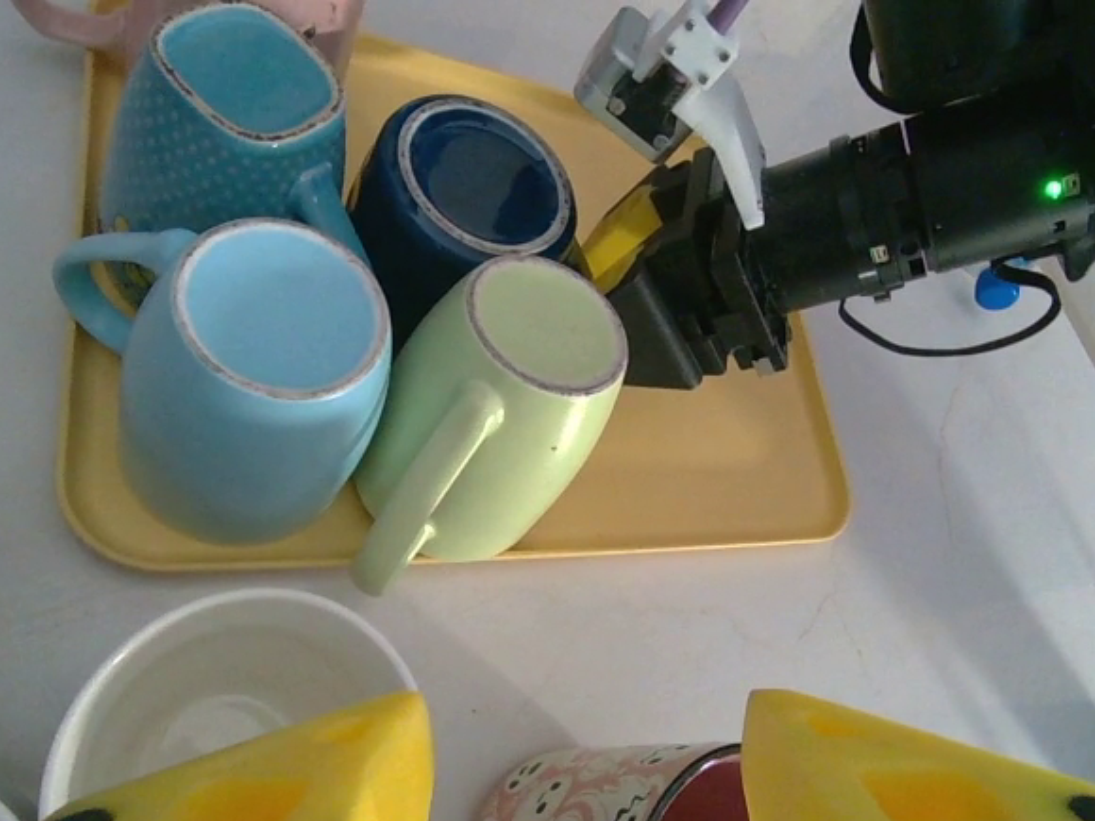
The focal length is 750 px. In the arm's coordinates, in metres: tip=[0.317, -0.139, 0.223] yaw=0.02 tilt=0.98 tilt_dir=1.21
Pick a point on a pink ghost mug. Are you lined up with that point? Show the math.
Pink ghost mug: at (123, 33)
Spot straight below the gripper: (305, 772)
Gap right in the image ≈ -0.113 m
Gap up in the image ≈ 0.264 m
Image right, in the arm's axes = (cos(yaw), sin(yaw)) = (cos(0.02), sin(0.02)) = (1.000, 0.020)
Image up, in the arm's axes = (-sin(yaw), cos(yaw)) = (-0.020, 1.000)
Move = gap right * image right + gap up * image up = -0.113 * (1.000, 0.020) + 0.264 * (-0.020, 1.000) = (-0.118, 0.262) m
Target = tip + move = (0.317, -0.139) + (-0.118, 0.262) = (0.199, 0.123) m
Length of the move = sqrt((-0.118)^2 + 0.262^2) = 0.287 m
Lined up (within 0.02 m)? 0.287 >= 0.02, so no
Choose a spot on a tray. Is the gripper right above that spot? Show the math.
Tray: at (727, 463)
Spot straight below the gripper: (305, 772)
Gap right in the image ≈ 0.198 m
Gap up in the image ≈ 0.155 m
Image right, in the arm's axes = (cos(yaw), sin(yaw)) = (cos(0.02), sin(0.02)) = (1.000, 0.020)
Image up, in the arm's axes = (-sin(yaw), cos(yaw)) = (-0.020, 1.000)
Move = gap right * image right + gap up * image up = 0.198 * (1.000, 0.020) + 0.155 * (-0.020, 1.000) = (0.195, 0.159) m
Target = tip + move = (0.317, -0.139) + (0.195, 0.159) = (0.512, 0.020) m
Length of the move = sqrt(0.195^2 + 0.159^2) = 0.252 m
Lined up (within 0.02 m)? 0.252 >= 0.02, so no
